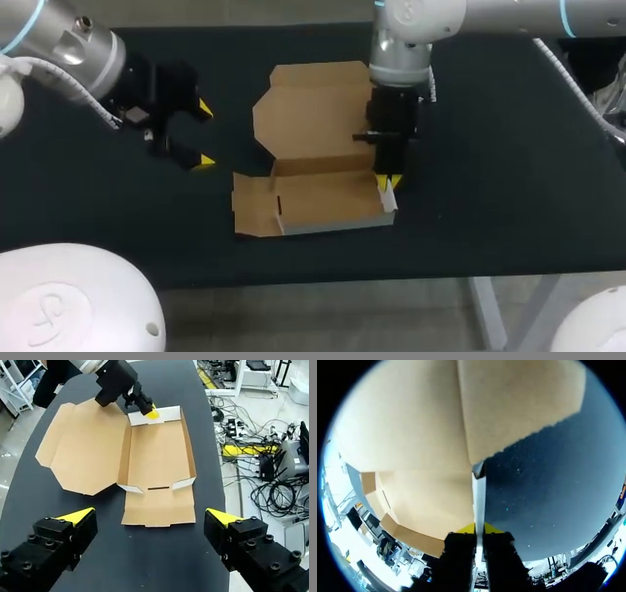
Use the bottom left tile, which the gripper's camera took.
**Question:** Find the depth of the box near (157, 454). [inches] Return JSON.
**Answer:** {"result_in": 14}

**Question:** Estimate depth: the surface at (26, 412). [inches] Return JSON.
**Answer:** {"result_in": 85}

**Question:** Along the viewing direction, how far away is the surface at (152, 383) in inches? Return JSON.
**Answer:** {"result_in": 19}

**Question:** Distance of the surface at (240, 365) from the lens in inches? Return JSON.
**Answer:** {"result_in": 42}

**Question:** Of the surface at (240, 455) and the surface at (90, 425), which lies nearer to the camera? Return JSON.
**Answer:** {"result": "surface at (90, 425)"}

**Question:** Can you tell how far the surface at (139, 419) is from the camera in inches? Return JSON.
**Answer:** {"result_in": 16}

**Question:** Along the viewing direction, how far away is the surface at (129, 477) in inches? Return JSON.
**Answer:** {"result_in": 14}

